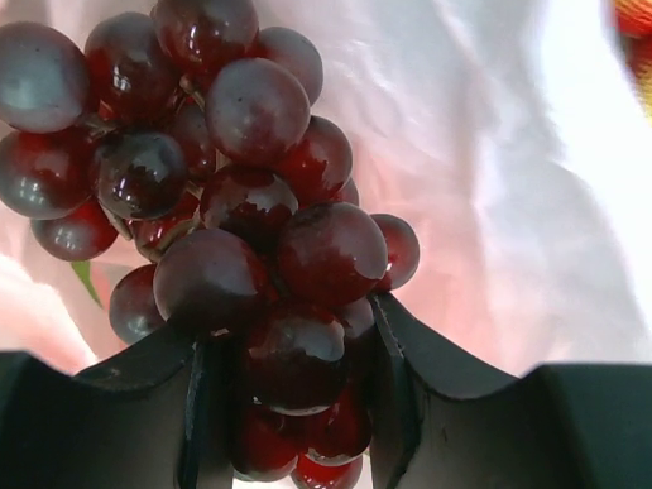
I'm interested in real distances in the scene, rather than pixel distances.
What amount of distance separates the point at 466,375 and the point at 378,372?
0.033m

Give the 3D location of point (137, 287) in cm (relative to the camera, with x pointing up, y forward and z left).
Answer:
(-1.0, 12.0, 4.6)

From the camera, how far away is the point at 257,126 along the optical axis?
94 millimetres

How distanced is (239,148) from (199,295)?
1.18 inches

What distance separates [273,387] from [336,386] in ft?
0.039

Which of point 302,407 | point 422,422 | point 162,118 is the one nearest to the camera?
point 422,422

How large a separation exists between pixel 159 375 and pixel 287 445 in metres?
0.040

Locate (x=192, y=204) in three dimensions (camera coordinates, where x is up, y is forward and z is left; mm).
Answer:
(10, 120, 33)

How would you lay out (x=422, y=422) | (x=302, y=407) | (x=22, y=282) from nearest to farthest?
(x=422, y=422), (x=302, y=407), (x=22, y=282)

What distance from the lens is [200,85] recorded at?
10.9 centimetres

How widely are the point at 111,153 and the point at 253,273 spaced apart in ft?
0.147

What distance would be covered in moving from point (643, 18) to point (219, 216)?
196mm

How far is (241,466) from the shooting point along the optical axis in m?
0.103

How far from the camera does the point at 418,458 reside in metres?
0.071

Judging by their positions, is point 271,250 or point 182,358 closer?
point 182,358

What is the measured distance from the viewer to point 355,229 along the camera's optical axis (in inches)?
3.72

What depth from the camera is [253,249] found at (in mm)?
104

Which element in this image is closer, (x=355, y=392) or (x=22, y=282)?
(x=355, y=392)

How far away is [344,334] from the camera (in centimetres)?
9.7

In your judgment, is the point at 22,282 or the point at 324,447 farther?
the point at 22,282

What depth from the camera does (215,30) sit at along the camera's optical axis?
9.9 cm

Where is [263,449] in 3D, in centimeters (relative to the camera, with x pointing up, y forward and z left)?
(-4.2, 10.1, 1.3)

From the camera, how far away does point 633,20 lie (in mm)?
199
